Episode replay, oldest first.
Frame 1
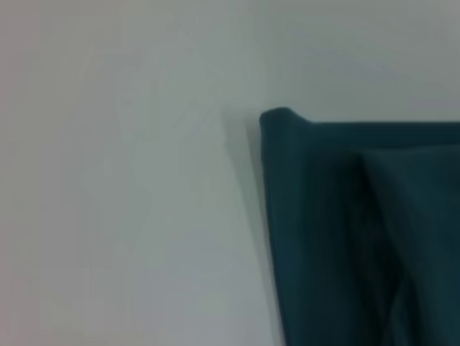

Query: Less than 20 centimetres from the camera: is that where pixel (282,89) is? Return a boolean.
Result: False
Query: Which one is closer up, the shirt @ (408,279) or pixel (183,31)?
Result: The shirt @ (408,279)
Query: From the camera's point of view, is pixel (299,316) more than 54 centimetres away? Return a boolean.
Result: False
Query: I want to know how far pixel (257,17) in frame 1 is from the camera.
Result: 28.5 centimetres
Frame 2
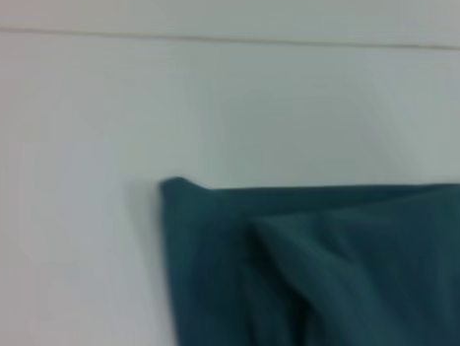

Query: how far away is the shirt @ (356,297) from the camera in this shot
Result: 26.9 centimetres
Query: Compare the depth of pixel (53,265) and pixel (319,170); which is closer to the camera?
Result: Pixel (53,265)
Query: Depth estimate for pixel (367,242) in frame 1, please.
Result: 23.8 centimetres
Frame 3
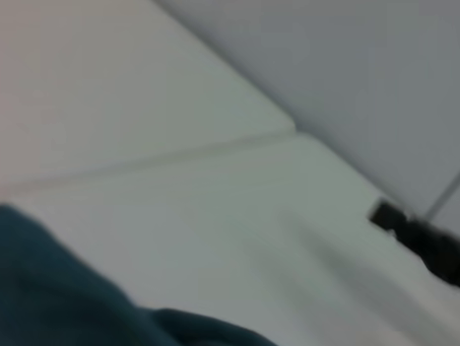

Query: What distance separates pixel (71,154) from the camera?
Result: 50.9 centimetres
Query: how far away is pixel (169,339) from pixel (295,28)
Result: 46.9 centimetres
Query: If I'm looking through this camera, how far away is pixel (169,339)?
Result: 38.2 centimetres
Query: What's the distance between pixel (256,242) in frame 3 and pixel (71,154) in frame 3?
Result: 17.6 centimetres
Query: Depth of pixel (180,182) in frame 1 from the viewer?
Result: 23.4 centimetres
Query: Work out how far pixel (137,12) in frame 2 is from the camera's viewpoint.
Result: 34.5 centimetres
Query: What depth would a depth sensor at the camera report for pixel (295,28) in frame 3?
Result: 73.8 centimetres
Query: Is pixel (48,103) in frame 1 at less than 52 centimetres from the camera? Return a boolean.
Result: True
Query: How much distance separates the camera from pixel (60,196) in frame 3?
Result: 46.0 centimetres
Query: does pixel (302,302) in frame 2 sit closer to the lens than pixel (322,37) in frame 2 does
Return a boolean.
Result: True
